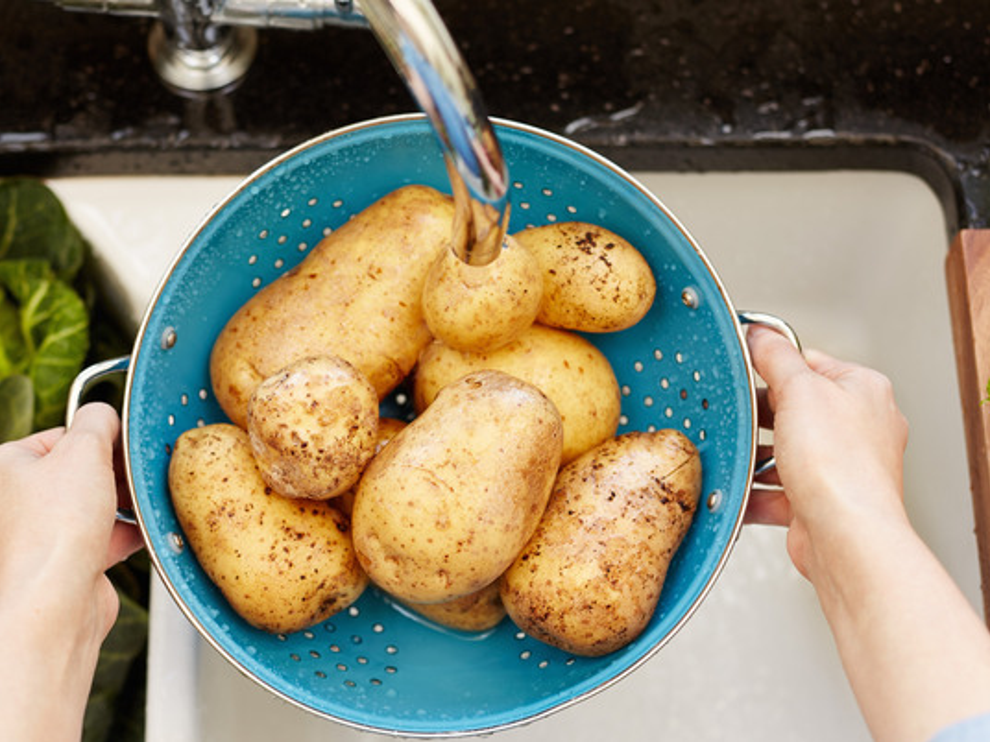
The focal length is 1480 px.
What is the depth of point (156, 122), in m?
0.718
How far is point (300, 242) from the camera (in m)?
0.650
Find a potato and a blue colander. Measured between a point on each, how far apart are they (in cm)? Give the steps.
Potato: at (342, 301), depth ≈ 61.4 cm
Blue colander: at (379, 630), depth ≈ 63.2 cm
Offset in the image plane ≈ 14.0 cm
Depth offset = 63.2 - 61.4 = 1.8 cm
Straight-line distance = √(offset in the image plane² + depth offset²) = √(14.0² + 1.8²) = 14.1 cm
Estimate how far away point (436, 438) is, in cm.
57.0
